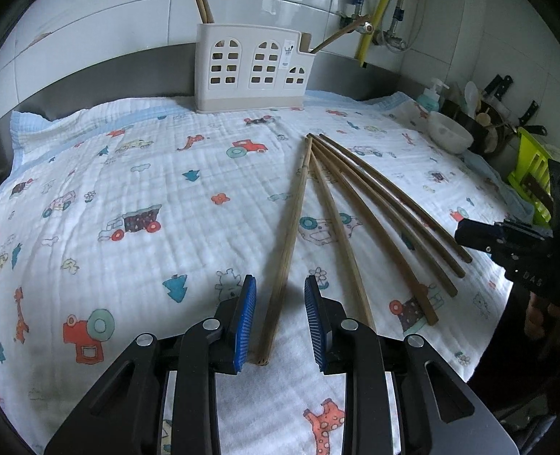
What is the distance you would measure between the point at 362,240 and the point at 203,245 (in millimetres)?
117

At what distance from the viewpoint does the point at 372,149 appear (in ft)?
0.93

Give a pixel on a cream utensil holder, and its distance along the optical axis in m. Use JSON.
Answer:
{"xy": [251, 68], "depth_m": 0.264}

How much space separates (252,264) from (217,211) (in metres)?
0.05

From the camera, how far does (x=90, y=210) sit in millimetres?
143

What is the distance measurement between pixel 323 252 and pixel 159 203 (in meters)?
0.13

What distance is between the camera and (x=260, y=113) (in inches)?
12.05

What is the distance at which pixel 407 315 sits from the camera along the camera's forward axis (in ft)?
0.41

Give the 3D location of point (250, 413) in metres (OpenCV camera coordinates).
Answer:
(-0.014, 0.090, 0.079)

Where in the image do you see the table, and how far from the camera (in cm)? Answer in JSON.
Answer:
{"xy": [230, 167], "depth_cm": 20.3}

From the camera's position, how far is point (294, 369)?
3.87 inches

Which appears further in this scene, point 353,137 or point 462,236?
point 353,137

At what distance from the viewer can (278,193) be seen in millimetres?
187

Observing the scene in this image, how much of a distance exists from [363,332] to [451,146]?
1.660 feet

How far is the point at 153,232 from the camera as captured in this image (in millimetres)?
141

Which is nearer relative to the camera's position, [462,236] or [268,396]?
[268,396]

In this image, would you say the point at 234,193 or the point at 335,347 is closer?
the point at 335,347

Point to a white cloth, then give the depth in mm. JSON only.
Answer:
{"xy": [134, 180], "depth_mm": 174}

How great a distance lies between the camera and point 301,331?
0.11 metres

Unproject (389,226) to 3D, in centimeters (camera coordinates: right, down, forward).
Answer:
(9.5, -0.1, 17.8)
